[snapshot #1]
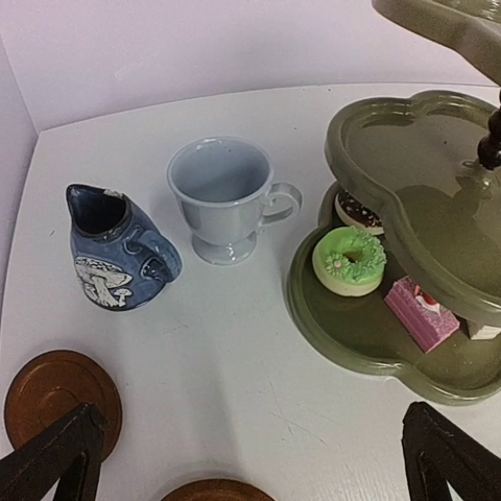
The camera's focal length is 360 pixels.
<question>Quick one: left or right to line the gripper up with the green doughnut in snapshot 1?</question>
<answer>right</answer>
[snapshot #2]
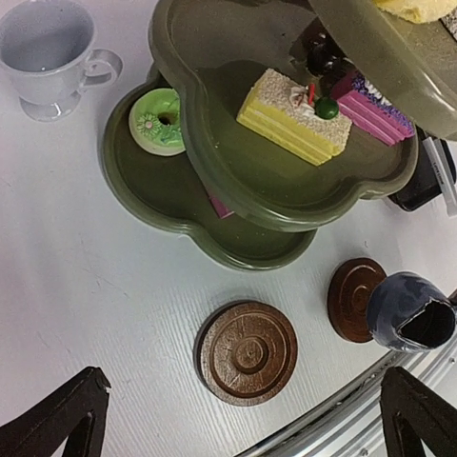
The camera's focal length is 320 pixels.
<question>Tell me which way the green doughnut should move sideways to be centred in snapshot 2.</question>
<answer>right</answer>
